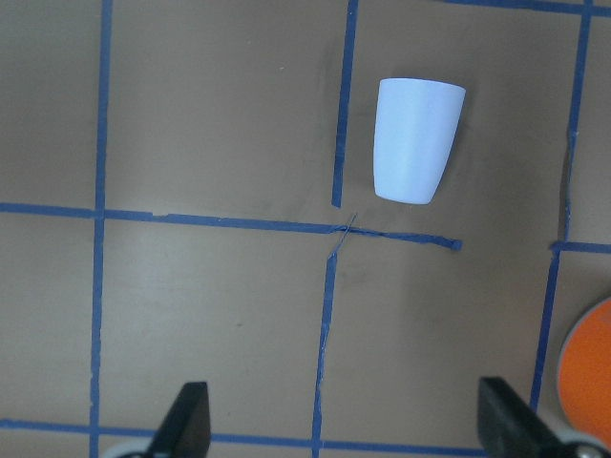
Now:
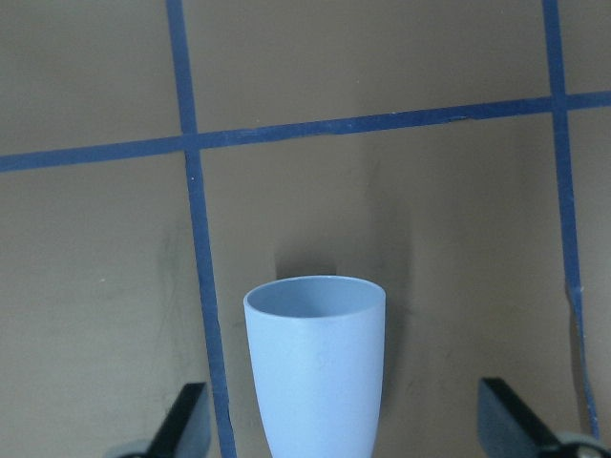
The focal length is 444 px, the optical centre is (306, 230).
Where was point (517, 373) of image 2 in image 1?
[526, 179]
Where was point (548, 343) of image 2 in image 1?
[549, 164]
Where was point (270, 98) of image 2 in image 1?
out of view
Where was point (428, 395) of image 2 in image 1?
[467, 183]
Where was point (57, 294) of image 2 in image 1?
[251, 72]
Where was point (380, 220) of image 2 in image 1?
[462, 64]
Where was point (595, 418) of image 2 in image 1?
[568, 219]
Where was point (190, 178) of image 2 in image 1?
[350, 13]
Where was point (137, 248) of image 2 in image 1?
[308, 52]
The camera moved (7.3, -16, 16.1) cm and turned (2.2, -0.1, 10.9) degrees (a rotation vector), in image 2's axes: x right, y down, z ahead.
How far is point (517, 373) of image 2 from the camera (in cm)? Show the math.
In image 1: (526, 179)
Lens distortion: small
Without the rotation = (526, 179) rotated by (-2.2, 0.1, -10.9) degrees = (514, 156)
Parallax in y = 156 - 373 = -217 px
Pixels from centre = 156 - 230 = -74 px
Depth = (focal length * move down - pixels from centre * move ahead) / parallax = (444 * (-16) - (-74) * 16.1) / (-217) = (-7104 - (-1191.4)) / (-217) = -5912.6 / (-217) = 27.2 cm
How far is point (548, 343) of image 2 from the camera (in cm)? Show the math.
In image 1: (549, 164)
Lens distortion: small
Without the rotation = (549, 164) rotated by (-2.2, 0.1, -10.9) degrees = (533, 137)
Parallax in y = 137 - 343 = -206 px
Pixels from centre = 137 - 230 = -93 px
Depth = (focal length * move down - pixels from centre * move ahead) / parallax = (444 * (-16) - (-93) * 16.1) / (-206) = (-7104 - (-1497.3)) / (-206) = -5606.7 / (-206) = 27.2 cm
